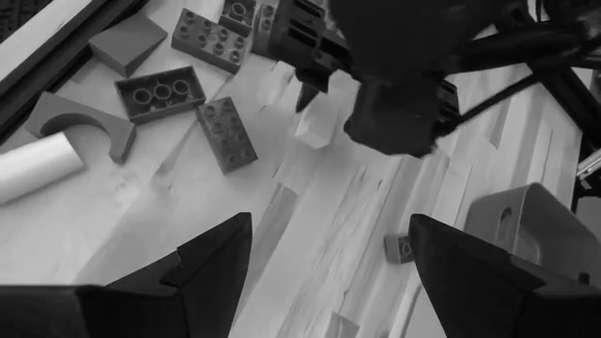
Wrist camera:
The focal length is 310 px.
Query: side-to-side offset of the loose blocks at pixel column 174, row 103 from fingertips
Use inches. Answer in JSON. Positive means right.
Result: {"right_in": -4.8}
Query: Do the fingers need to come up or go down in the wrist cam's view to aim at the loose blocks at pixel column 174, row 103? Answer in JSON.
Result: {"result": "up"}
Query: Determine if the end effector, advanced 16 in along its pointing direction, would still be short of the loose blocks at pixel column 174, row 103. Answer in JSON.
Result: {"result": false}
